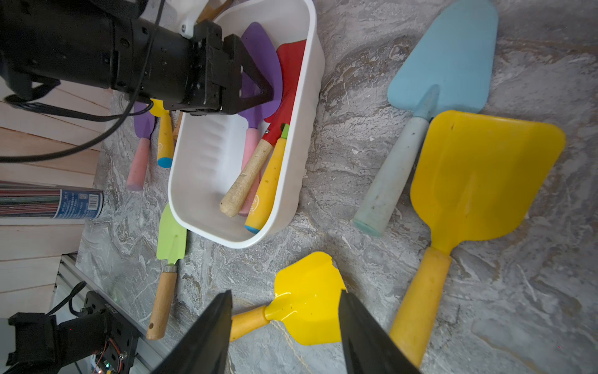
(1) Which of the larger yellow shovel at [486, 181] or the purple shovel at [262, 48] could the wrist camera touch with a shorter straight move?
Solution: the larger yellow shovel
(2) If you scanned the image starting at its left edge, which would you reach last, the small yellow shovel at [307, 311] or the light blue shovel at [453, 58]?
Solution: the light blue shovel
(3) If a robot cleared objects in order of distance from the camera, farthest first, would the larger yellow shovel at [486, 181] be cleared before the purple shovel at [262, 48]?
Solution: no
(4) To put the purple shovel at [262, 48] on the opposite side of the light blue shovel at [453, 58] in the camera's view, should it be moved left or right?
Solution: right
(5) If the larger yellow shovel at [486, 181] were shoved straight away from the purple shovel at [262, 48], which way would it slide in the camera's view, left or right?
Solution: right
